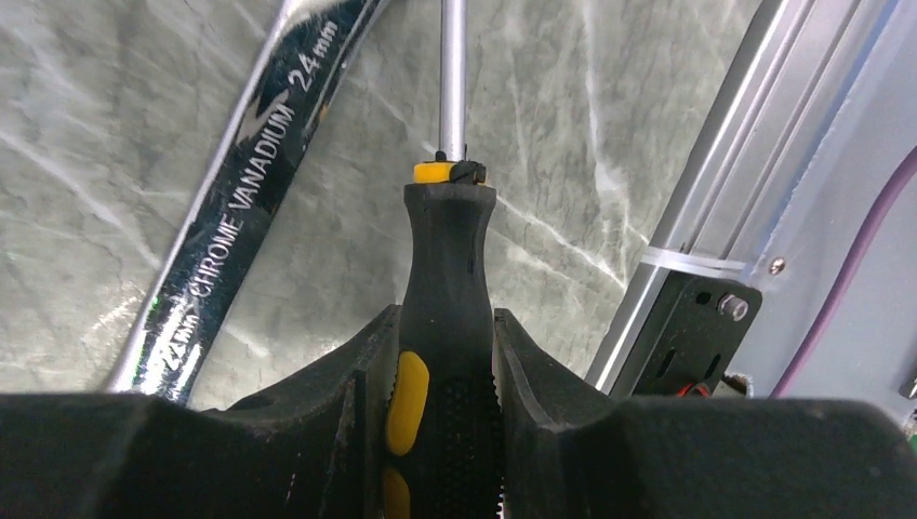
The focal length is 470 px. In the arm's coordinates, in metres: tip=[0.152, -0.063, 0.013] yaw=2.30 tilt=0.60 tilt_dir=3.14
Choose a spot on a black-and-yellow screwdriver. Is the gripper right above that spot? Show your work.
Black-and-yellow screwdriver: pixel (443, 424)
Going straight down, the gripper lands at: (435, 299)
Offset right in the image ~ -0.019 m
Offset up in the image ~ 0.004 m
Image right, in the arm's axes = (cos(yaw), sin(yaw)) = (cos(2.30), sin(2.30)) = (-0.666, 0.746)
Image up, in the arm's axes = (-sin(yaw), cos(yaw)) = (-0.746, -0.666)
Move = offset right * image right + offset up * image up = -0.019 * (-0.666, 0.746) + 0.004 * (-0.746, -0.666) = (0.010, -0.017) m
Goal = tip + move = (0.152, -0.063) + (0.010, -0.017) = (0.162, -0.080) m
Distance to move = sqrt(0.010**2 + (-0.017)**2) = 0.01972 m
Lined up (within 0.02 m)? 0.01972 < 0.02, so yes
